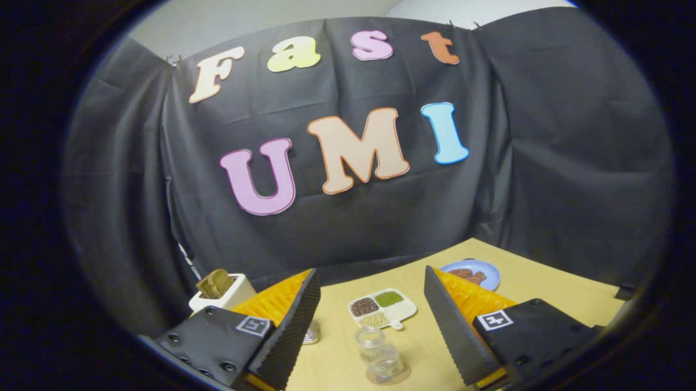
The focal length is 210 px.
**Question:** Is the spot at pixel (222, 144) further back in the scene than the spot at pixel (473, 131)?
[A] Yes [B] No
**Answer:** B

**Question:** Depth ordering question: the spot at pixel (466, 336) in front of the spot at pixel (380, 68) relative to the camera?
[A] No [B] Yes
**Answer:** B

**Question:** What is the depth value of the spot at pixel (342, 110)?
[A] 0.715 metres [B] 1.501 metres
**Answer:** A

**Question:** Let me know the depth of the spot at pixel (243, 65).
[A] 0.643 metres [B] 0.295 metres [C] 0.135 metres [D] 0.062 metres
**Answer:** A

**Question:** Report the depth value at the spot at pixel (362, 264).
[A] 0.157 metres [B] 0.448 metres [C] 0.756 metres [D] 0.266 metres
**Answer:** C

